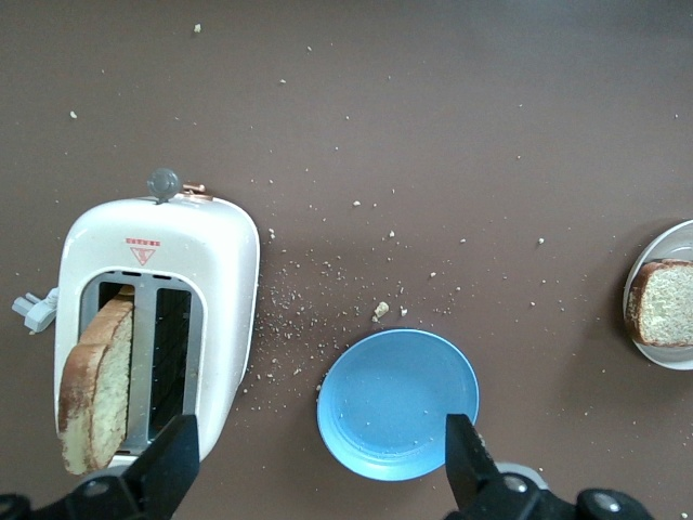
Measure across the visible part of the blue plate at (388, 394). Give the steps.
True span ≈ 19.6 cm
Edges: (347, 467), (444, 340)
Span in pixels = √((444 − 347)² + (467 − 340)²) = 160 px
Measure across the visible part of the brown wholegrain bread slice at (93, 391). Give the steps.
True span ≈ 10.4 cm
Edges: (88, 471), (99, 311)
Span in pixels = √((99 − 88)² + (471 − 311)²) = 160 px
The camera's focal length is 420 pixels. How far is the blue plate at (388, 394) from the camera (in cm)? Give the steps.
Distance from the camera = focal length × true span ÷ span in pixels = 420 × 19.6 ÷ 160 = 51.5 cm
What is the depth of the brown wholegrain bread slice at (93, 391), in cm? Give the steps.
Distance from the camera = focal length × true span ÷ span in pixels = 420 × 10.4 ÷ 160 = 27.3 cm
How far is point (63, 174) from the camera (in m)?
0.436
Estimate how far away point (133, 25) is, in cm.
41.9
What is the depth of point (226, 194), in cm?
45.9
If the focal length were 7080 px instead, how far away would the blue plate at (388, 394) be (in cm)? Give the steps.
Distance from the camera = focal length × true span ÷ span in pixels = 7080 × 19.6 ÷ 160 = 867.3 cm
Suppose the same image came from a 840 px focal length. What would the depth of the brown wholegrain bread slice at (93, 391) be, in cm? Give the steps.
Distance from the camera = focal length × true span ÷ span in pixels = 840 × 10.4 ÷ 160 = 54.6 cm
